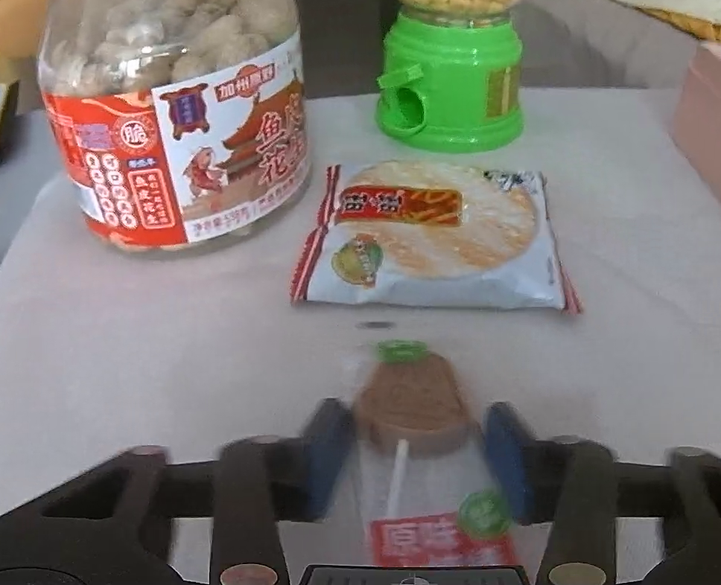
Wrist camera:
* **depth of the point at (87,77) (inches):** 7.0
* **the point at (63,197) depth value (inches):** 10.8
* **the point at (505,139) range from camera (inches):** 11.3
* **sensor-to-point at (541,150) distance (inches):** 11.1
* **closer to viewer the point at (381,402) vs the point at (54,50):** point at (381,402)
